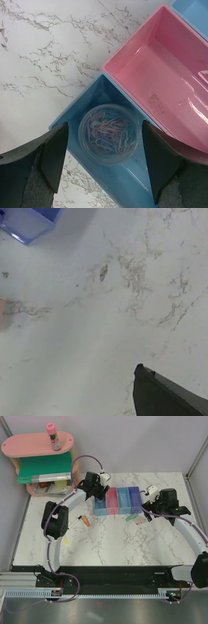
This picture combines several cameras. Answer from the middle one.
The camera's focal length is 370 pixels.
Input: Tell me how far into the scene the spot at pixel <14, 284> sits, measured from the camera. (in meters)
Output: Approximately 0.284 m.
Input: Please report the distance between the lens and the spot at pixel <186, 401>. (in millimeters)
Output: Approximately 111 mm.
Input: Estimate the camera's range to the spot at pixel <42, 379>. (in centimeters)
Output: It's about 29.3 cm away.
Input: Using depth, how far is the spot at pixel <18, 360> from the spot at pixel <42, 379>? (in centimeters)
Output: My estimate is 2.6 cm.
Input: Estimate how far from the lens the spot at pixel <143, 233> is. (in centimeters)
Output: It's roughly 32.2 cm from the lens.
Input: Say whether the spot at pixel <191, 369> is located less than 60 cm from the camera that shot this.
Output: yes
